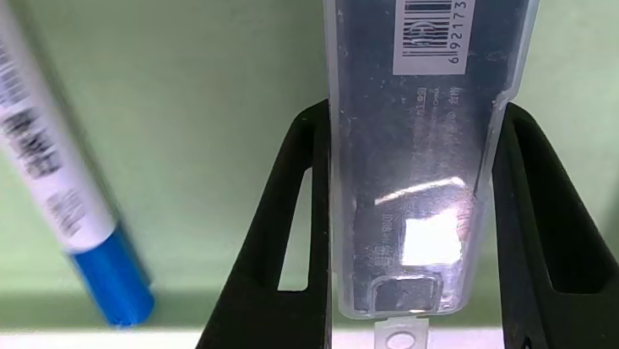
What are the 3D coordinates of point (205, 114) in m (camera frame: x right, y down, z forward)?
(-0.027, -0.016, 0.146)

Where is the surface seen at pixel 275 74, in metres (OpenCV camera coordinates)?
(-0.008, -0.025, 0.136)

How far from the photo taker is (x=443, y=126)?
0.389 feet

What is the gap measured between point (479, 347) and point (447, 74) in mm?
137

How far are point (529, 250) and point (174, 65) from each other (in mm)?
93

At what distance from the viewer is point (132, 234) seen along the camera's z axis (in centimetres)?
17.9

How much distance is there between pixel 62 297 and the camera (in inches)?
7.91

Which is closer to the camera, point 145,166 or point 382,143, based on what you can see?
point 382,143

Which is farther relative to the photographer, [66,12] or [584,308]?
[66,12]

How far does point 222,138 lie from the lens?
0.151 m

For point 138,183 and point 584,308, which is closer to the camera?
point 584,308

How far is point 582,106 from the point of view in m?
0.135

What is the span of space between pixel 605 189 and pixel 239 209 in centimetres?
10.8

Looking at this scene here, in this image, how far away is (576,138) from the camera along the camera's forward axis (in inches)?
5.58

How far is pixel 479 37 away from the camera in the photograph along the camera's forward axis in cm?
10.4

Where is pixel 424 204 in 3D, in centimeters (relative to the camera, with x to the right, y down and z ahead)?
(2.8, 0.7, 13.4)

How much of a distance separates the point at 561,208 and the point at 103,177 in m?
0.123

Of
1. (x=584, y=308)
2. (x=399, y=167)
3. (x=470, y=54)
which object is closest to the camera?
(x=584, y=308)

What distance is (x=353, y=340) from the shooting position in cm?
20.8

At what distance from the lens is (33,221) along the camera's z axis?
0.589 ft

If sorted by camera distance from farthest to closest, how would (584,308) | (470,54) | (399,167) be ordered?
1. (399,167)
2. (470,54)
3. (584,308)

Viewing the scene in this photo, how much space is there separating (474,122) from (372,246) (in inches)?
1.76

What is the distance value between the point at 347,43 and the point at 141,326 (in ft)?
0.427
